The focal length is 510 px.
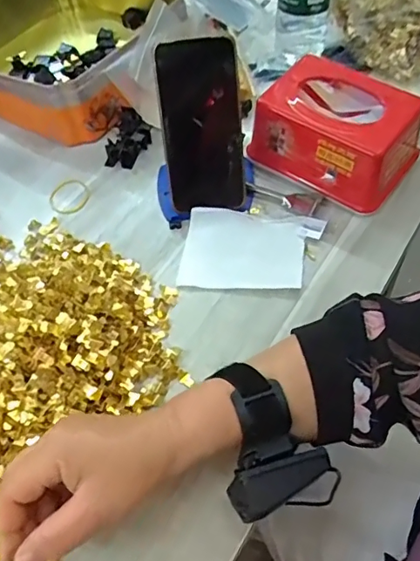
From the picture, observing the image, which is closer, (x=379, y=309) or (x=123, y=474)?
(x=123, y=474)

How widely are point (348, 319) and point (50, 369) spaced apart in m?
0.23

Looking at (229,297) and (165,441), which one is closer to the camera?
(165,441)

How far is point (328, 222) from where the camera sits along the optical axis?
494 mm

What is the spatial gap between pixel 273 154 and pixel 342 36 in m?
0.22

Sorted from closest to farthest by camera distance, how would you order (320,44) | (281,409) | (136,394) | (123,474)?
(123,474) < (281,409) < (136,394) < (320,44)

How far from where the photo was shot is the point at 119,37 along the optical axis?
0.75 m

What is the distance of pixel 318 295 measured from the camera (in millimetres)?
448

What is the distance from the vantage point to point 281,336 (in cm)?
42.8

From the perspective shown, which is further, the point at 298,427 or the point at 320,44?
the point at 320,44

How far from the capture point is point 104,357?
401 mm

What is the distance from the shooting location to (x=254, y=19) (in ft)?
2.38

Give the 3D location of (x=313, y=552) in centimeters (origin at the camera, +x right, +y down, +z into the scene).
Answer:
(10.0, 26.3, 47.7)

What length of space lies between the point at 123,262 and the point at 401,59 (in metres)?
0.39

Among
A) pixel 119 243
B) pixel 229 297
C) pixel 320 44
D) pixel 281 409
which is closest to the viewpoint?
pixel 281 409

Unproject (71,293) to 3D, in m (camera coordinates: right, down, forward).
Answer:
(-0.116, 0.011, 0.426)

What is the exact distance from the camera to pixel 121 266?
1.617ft

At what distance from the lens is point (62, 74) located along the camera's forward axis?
66.5 cm

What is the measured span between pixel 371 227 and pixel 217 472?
27.6 cm

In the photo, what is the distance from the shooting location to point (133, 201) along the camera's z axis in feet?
1.82

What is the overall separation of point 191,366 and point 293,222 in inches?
6.97

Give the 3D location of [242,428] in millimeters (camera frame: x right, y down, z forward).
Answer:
(21, 96, 325)

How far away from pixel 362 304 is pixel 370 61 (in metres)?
0.39
